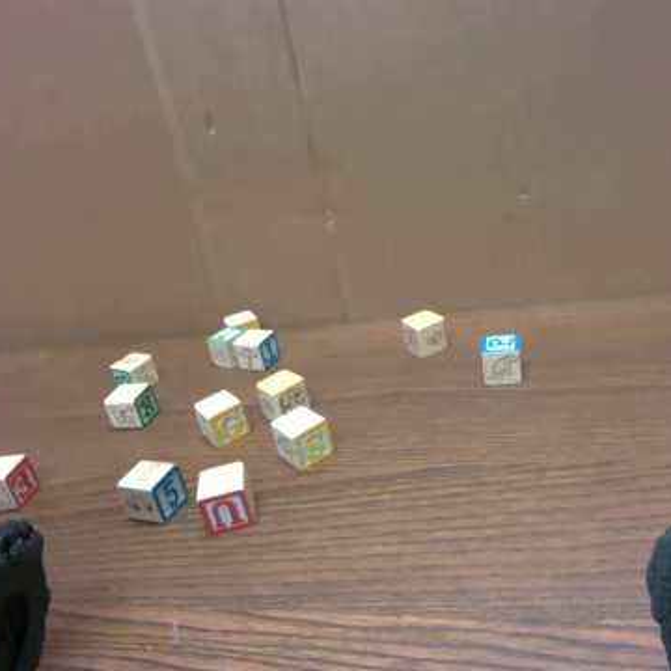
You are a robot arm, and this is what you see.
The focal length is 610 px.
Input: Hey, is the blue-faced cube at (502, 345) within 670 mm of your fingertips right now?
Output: Yes
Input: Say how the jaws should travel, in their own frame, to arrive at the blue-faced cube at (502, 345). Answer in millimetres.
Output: 109 right, 138 down, 363 forward
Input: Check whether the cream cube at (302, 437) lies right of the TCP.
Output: No
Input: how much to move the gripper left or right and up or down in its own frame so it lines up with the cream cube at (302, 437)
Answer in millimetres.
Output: 43 left, 170 down
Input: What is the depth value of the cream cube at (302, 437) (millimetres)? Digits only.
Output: 422
